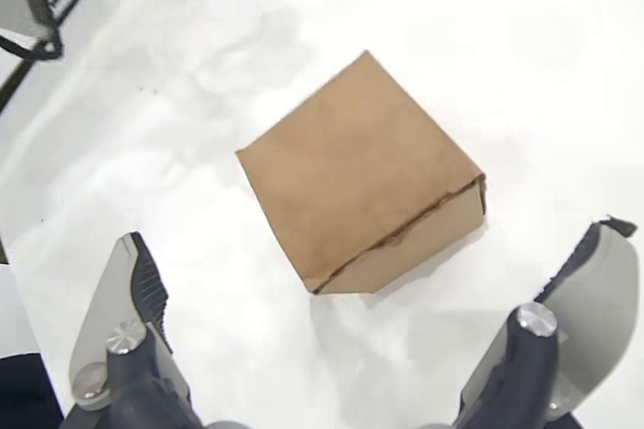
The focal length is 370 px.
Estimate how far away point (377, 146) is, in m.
0.152
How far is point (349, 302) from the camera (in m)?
0.229
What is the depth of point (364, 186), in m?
0.150
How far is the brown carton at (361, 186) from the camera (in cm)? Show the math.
Actual size: about 8.1 cm
Endpoints: (283, 249), (438, 126)
Size in the image = sqrt((438 - 283)^2 + (249 - 126)^2) = 198 px
Distance = focal length * actual size / size in the image = 370 * 8.1 / 198 = 15.1 cm
